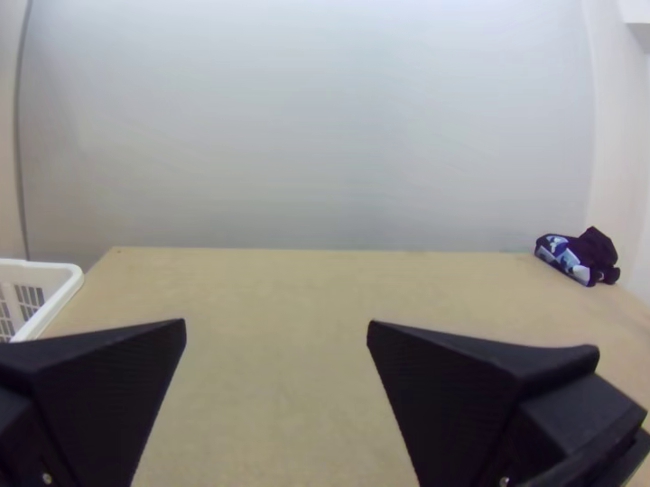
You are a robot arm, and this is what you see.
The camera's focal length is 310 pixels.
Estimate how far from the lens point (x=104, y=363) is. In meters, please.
Its depth is about 0.053 m.

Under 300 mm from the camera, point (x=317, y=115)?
Nope.

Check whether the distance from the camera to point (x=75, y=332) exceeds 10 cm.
Yep.

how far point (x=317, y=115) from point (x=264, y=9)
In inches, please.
Estimated: 10.6 in.

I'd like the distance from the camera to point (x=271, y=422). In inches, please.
Looks like 7.5 in.

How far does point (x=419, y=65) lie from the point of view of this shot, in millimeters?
Depth: 619 mm.

